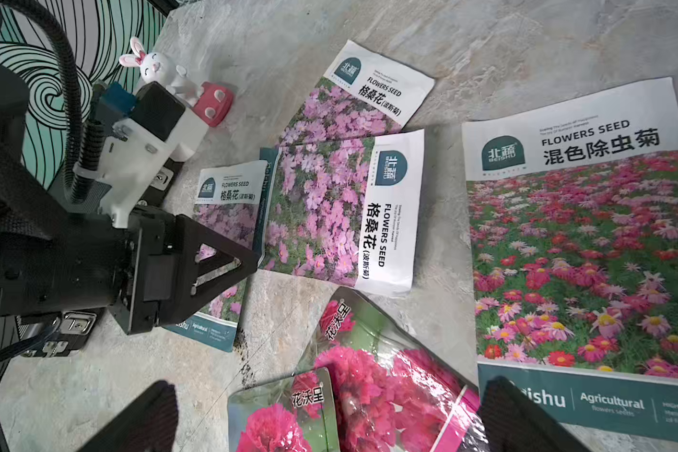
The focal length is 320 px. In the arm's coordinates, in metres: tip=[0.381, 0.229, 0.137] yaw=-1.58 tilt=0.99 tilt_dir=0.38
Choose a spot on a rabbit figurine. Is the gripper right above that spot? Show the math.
Rabbit figurine: at (157, 69)
Going straight down, the gripper lands at: (430, 383)
Error right in the image ≈ -0.263 m
Error up in the image ≈ 0.307 m
Image right, in the arm's axes = (cos(yaw), sin(yaw)) = (cos(-1.58), sin(-1.58)) = (-0.009, -1.000)
Image up, in the arm's axes = (-sin(yaw), cos(yaw)) = (1.000, -0.009)
Move = error right · image right + error up · image up = -0.263 · (-0.009, -1.000) + 0.307 · (1.000, -0.009) = (0.309, 0.260) m
Target = tip + move = (0.381, 0.229) + (0.309, 0.260) = (0.690, 0.489) m
Distance to move = √(0.309² + 0.260²) = 0.404 m
Lined up (within 0.02 m)? 0.404 ≥ 0.02, so no
